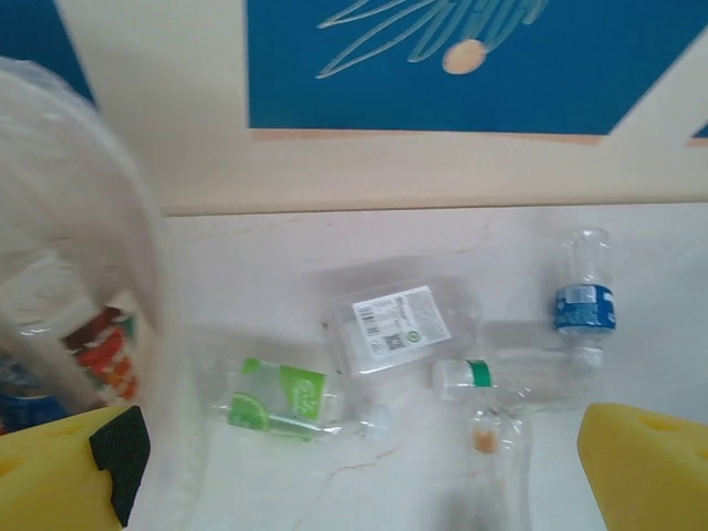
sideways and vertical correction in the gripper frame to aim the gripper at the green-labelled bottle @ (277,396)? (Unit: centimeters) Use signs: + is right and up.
[-6.8, -18.6]
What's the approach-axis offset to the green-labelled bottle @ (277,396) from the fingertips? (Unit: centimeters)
21.1
